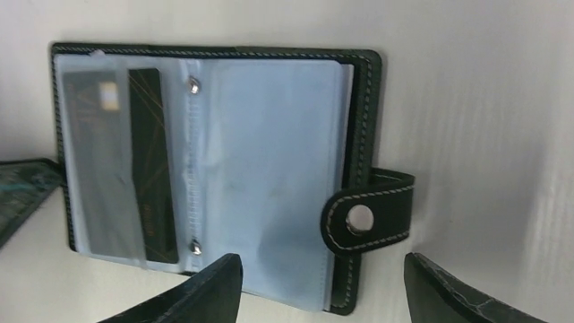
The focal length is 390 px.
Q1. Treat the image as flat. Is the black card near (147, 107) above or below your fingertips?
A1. above

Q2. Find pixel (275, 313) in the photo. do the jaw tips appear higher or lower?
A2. higher

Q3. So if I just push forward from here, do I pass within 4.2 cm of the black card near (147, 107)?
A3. no

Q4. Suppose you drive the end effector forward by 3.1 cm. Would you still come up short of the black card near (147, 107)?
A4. yes

